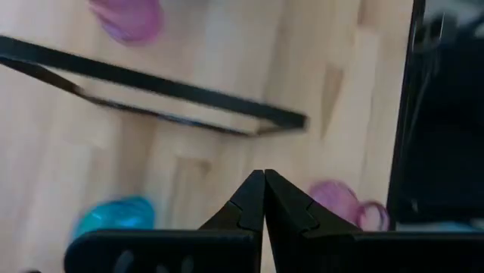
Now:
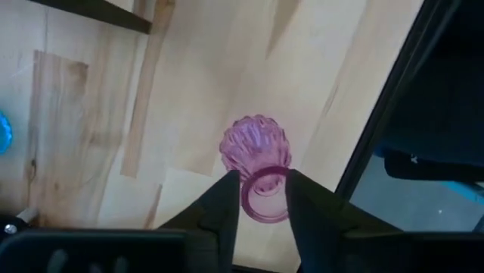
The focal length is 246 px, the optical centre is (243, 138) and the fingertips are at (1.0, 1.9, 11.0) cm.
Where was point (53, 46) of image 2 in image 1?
[188, 152]
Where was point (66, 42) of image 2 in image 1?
[195, 148]
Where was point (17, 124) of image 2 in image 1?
[159, 213]
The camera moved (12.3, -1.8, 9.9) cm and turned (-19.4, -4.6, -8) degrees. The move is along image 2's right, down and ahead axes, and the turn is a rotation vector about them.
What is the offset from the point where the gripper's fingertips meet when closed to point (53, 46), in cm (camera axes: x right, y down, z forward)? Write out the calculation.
Match in image 1: (188, 152)
Lens distortion: small
Without the rotation = (188, 152) rotated by (19.4, 4.6, 8) degrees = (211, 61)
Shift in x = 211 - 53 = 158 px
Pixels from centre = 211 - 243 = -32 px
Depth = (focal length * move right - pixels from centre * move ahead) / shift = (246 * 12.3 - (-32) * 9.9) / 158 = (3025.8 - (-316.8)) / 158 = 3342.6 / 158 = 21.2 cm
Right of the camera: about -16.7 cm
Down from the camera: about -8.0 cm
Offset = (right, down, depth) - fingertips = (-16.7, -8.0, 21.2) - (1.0, 1.9, 11.0) = (-17.7, -9.9, 10.2) cm
Between the fingers? no
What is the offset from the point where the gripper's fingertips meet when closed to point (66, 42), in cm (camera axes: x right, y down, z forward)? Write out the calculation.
Match in image 1: (195, 148)
Lens distortion: small
Without the rotation = (195, 148) rotated by (19.4, 4.6, 8) degrees = (219, 57)
Shift in x = 219 - 66 = 153 px
Pixels from centre = 219 - 243 = -24 px
Depth = (focal length * move right - pixels from centre * move ahead) / shift = (246 * 12.3 - (-24) * 9.9) / 153 = (3025.8 - (-237.6)) / 153 = 3263.4 / 153 = 21.3 cm
Right of the camera: about -15.6 cm
Down from the camera: about -8.4 cm
Offset = (right, down, depth) - fingertips = (-15.6, -8.4, 21.3) - (1.0, 1.9, 11.0) = (-16.6, -10.3, 10.3) cm
Between the fingers? no
